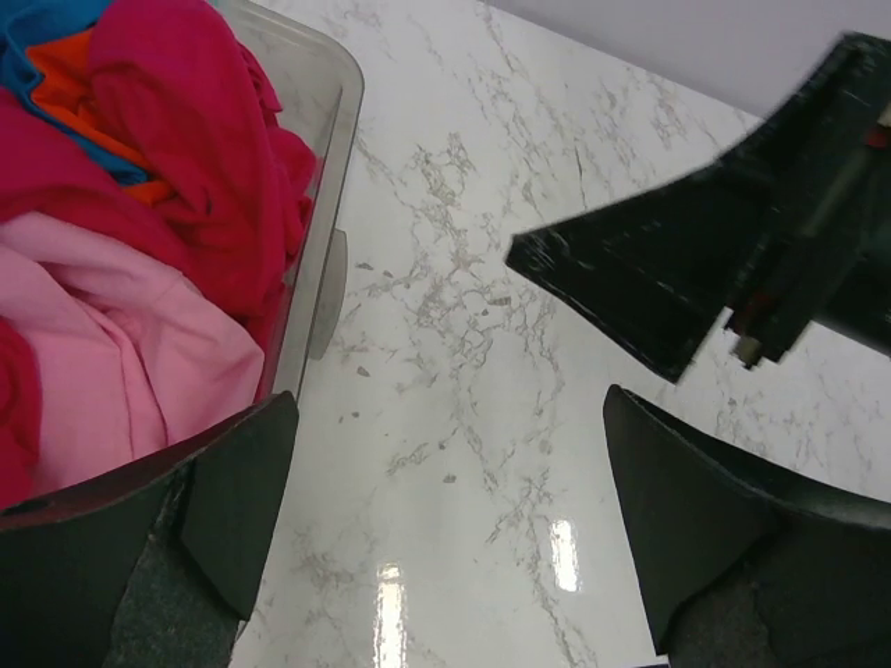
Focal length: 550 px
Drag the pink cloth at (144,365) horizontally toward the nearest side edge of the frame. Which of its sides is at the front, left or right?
Left
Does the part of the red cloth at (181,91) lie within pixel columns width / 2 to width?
No
